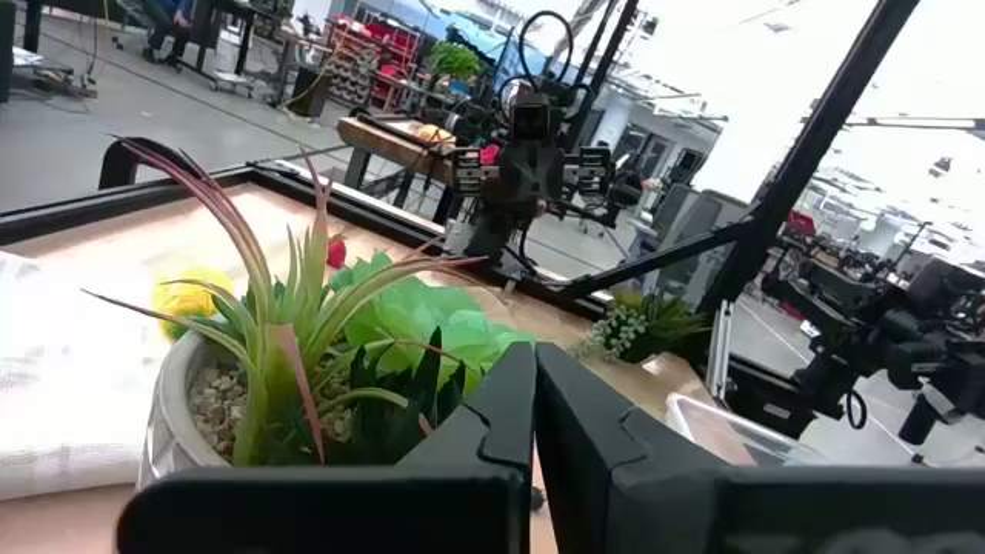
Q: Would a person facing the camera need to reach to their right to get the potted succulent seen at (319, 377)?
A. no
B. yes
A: B. yes
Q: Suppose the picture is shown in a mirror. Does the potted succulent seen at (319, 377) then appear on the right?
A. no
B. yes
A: B. yes
